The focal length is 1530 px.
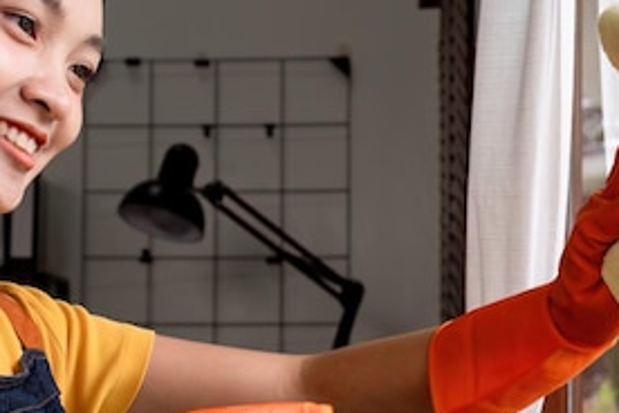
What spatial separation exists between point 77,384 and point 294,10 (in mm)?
2900

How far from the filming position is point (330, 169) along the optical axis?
4.05m

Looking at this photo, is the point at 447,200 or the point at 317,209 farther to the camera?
the point at 317,209

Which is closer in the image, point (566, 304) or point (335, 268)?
point (566, 304)

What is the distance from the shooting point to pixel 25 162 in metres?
1.03

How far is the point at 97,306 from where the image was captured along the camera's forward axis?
4.08 m

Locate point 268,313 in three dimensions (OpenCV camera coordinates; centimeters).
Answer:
(-11, 28, 401)

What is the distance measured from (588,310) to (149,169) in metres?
3.05

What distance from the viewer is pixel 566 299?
1110mm

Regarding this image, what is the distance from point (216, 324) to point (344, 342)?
1.98 feet

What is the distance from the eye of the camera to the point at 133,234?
4.08m

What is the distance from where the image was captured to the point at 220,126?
408 centimetres

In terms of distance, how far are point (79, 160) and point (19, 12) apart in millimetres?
3094

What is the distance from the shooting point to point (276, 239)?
4.01 metres

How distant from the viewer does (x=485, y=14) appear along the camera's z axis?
1501 mm

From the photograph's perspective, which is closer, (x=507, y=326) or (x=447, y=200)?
(x=507, y=326)

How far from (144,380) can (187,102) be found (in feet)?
9.38

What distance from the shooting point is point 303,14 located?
407cm

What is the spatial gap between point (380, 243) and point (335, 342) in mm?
421

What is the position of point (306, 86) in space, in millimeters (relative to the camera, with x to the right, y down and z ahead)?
(-9, -317, 4057)

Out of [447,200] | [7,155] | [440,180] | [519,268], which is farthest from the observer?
[440,180]

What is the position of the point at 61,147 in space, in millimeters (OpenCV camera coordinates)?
(-173, -41, 1066)

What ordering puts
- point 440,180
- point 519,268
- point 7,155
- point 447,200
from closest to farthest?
point 7,155 → point 519,268 → point 447,200 → point 440,180
